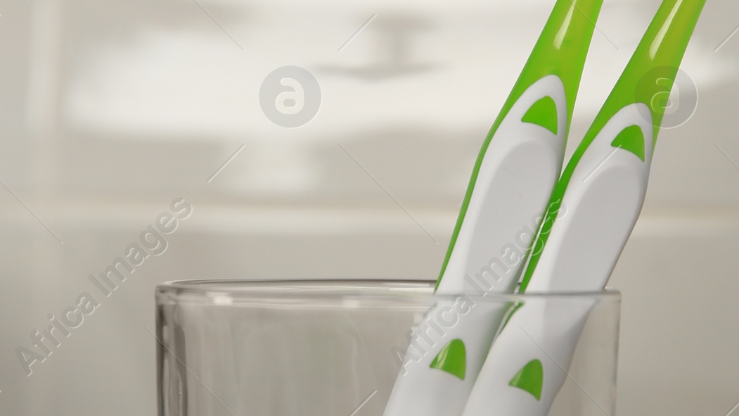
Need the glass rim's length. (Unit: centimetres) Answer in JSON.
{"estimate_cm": 7.0}
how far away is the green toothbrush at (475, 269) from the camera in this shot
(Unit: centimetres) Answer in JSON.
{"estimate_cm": 29.2}
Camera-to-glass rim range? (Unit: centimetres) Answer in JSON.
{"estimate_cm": 29.6}
